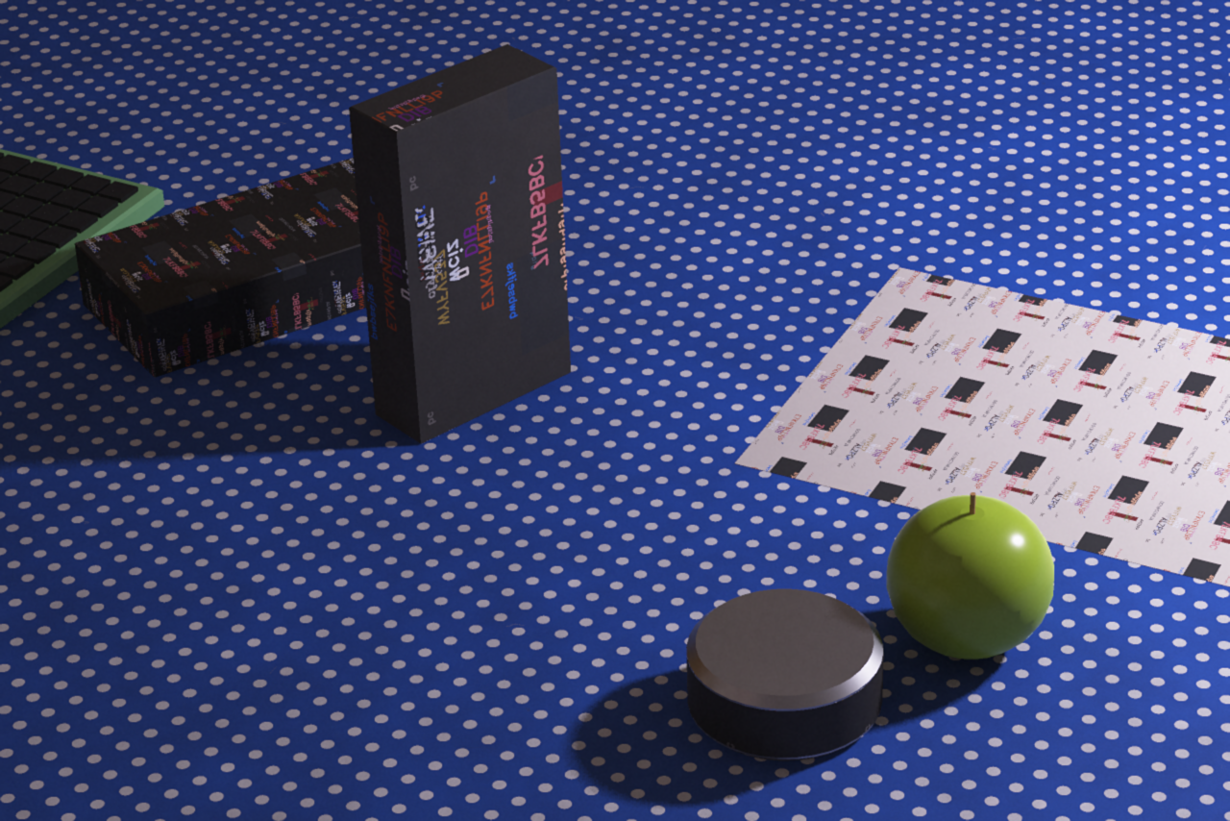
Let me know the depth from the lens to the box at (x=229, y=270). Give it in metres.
1.62 meters from the camera.
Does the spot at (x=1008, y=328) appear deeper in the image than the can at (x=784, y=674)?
Yes.
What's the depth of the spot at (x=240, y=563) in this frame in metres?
Depth: 1.46 meters.
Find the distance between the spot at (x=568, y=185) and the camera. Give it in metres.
The depth is 1.77 meters.
